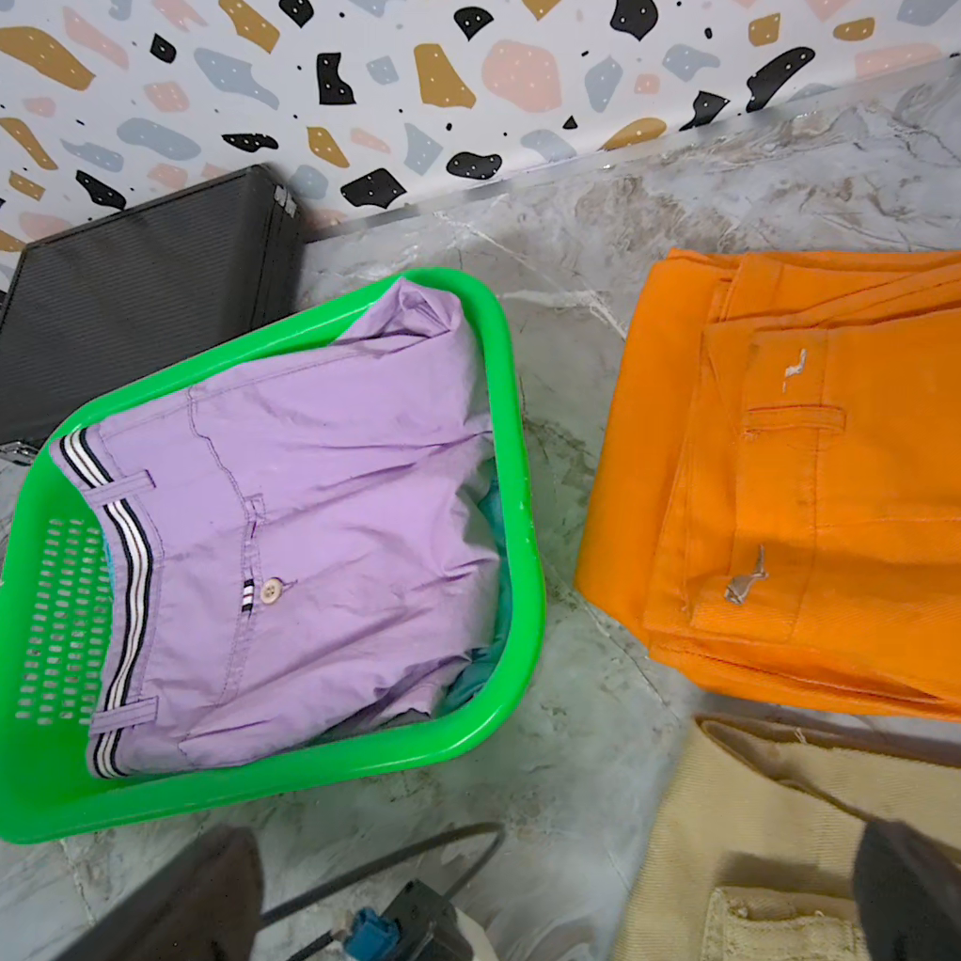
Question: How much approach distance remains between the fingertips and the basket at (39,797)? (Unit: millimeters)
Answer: 192 millimeters.

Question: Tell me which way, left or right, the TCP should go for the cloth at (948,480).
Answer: Right.

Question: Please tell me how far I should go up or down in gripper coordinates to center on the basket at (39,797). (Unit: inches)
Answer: Down 8.9 inches.

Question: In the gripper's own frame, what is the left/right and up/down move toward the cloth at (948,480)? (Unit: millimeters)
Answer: Right 187 millimeters, then down 45 millimeters.

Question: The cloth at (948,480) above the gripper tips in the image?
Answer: Yes.

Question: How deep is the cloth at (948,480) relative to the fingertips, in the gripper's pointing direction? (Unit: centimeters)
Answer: 22.1 centimeters.

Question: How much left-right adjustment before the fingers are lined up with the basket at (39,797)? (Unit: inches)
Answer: Left 12.2 inches.

